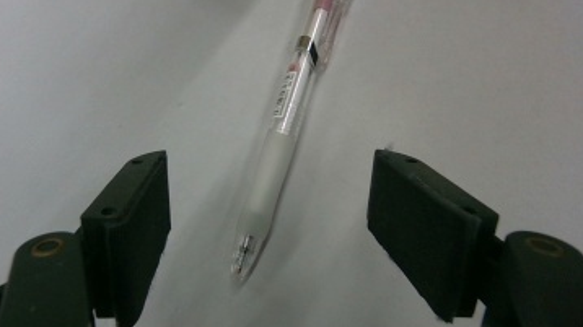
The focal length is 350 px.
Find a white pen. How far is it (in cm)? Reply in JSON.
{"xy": [313, 47], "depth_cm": 14.4}
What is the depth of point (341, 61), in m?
0.15
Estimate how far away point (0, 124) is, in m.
0.15
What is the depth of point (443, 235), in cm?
7.2
